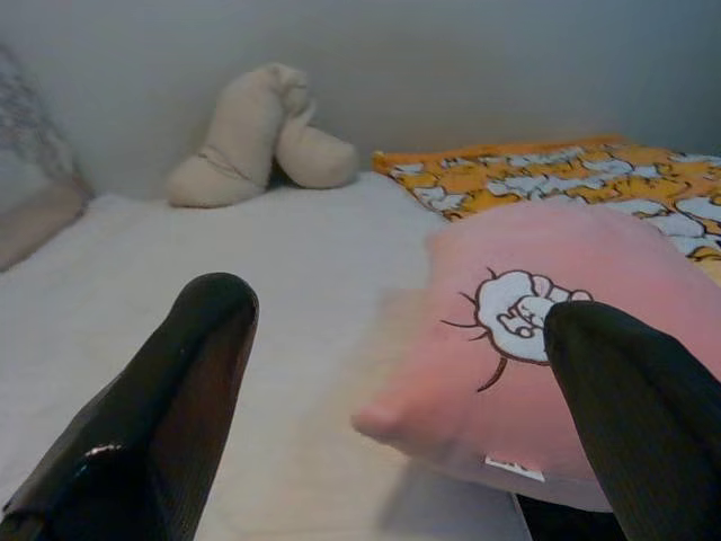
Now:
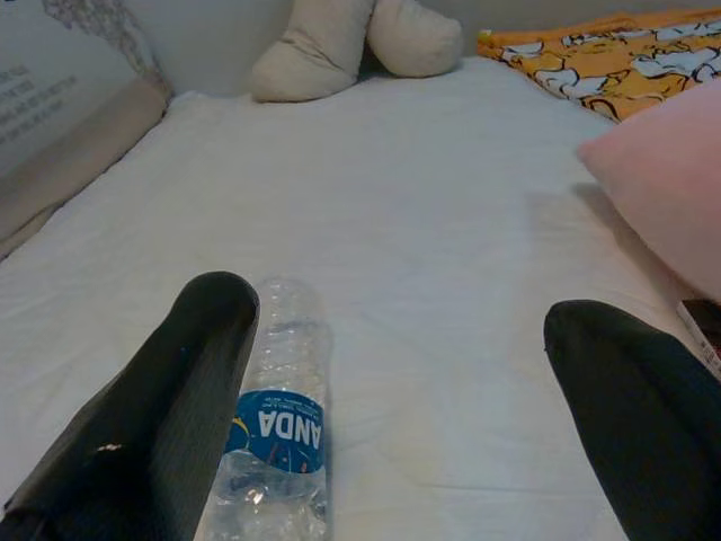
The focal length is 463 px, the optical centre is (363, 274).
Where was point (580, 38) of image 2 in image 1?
[454, 161]
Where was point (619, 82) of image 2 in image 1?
[473, 199]
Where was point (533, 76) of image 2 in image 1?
[412, 191]
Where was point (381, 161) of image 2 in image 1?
[270, 262]
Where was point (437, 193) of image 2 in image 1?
[311, 289]
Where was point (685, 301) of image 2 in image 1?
hidden
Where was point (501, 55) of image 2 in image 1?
[390, 173]
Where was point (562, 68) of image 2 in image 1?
[435, 185]
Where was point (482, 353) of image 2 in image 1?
[316, 420]
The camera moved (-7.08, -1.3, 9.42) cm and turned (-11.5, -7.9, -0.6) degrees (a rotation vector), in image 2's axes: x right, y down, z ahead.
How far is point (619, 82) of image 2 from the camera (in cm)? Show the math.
In image 1: (473, 199)
Lens distortion: small
With the camera's turn undone = (473, 199) rotated by (11.5, 7.9, 0.6) degrees = (553, 95)
Disparity in x = 553 − 619 = -66 px
Pixels from centre = 553 − 363 = 190 px
Depth = (focal length × move right − pixels from centre × move ahead) ÷ disparity = (463 × (-7.08) − 190 × 9.42) ÷ (-66) = (-3278.04 − 1789.8) ÷ (-66) = -5067.84 ÷ (-66) = 76.8 cm
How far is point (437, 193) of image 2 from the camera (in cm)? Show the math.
In image 1: (311, 289)
Lens distortion: small
With the camera's turn undone = (311, 289) rotated by (11.5, 7.9, 0.6) degrees = (375, 195)
Disparity in x = 375 − 437 = -62 px
Pixels from centre = 375 − 363 = 12 px
Depth = (focal length × move right − pixels from centre × move ahead) ÷ disparity = (463 × (-7.08) − 12 × 9.42) ÷ (-62) = (-3278.04 − 113.04) ÷ (-62) = -3391.08 ÷ (-62) = 54.7 cm
